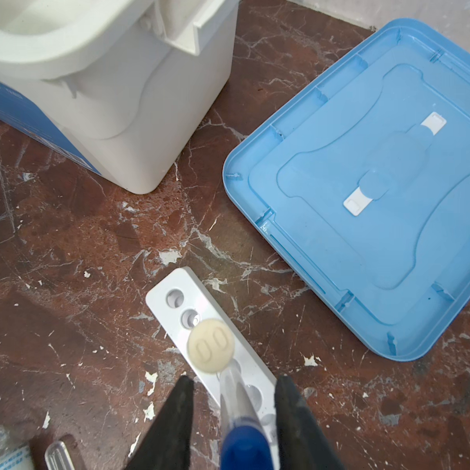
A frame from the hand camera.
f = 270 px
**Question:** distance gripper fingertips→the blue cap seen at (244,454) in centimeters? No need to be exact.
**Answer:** 2 centimeters

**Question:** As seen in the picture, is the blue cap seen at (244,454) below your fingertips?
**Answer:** yes

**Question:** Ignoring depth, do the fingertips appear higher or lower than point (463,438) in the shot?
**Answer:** higher

